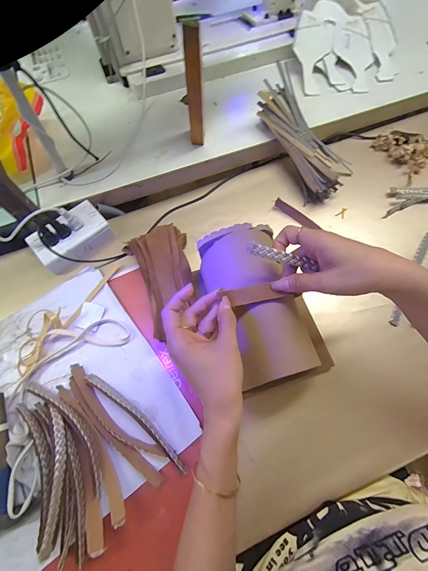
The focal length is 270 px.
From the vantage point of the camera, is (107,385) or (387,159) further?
(387,159)

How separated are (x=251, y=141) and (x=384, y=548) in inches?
22.75

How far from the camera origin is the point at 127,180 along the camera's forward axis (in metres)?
0.495

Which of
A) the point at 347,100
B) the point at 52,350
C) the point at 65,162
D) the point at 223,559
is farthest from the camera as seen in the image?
the point at 347,100

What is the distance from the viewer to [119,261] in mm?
470

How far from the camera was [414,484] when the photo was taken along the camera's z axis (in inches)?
14.84

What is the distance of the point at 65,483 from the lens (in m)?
0.335

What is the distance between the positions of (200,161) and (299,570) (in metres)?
0.555

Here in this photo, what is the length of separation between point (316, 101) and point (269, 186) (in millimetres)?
227

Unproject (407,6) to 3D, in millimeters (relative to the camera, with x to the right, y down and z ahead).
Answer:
(554, -796, 777)

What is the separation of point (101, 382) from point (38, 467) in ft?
0.390

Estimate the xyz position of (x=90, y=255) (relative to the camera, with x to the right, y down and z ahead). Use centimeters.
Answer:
(-21.1, -5.1, 46.6)

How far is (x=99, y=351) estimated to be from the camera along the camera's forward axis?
16.31 inches

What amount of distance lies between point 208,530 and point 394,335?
35.4 centimetres

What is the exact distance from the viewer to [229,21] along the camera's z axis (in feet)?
2.171

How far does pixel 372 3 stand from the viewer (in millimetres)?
585

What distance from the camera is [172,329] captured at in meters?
0.279

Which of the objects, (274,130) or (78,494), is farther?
(274,130)

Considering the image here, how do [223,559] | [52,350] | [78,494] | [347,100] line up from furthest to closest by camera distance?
[347,100], [52,350], [78,494], [223,559]

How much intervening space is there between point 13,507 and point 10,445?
6.8 centimetres

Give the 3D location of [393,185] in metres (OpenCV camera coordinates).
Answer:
(0.340, -0.188, 0.515)

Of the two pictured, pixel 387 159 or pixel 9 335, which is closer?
pixel 9 335

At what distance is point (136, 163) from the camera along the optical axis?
1.672 feet
